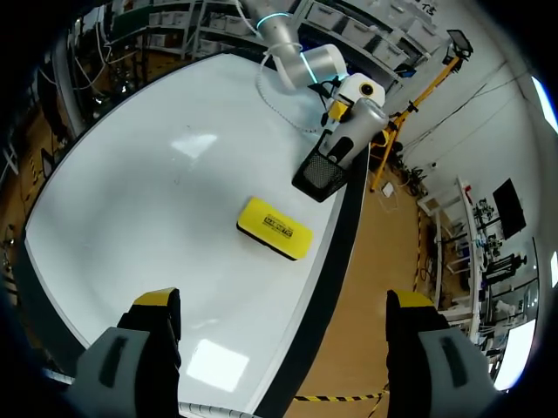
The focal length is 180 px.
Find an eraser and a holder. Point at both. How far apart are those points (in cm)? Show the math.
Eraser: at (275, 228), depth ≈ 26.4 cm
Holder: at (327, 171), depth ≈ 27.6 cm
Difference in the image plane ≈ 11.9 cm
Depth difference = 27.6 - 26.4 = 1.2 cm
Distance = sqrt(difference in the image plane^2 + depth difference^2) = sqrt(11.9^2 + 1.2^2) = 12.0 cm
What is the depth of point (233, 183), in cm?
29.5
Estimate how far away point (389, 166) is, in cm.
204.9
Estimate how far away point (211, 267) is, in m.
0.233
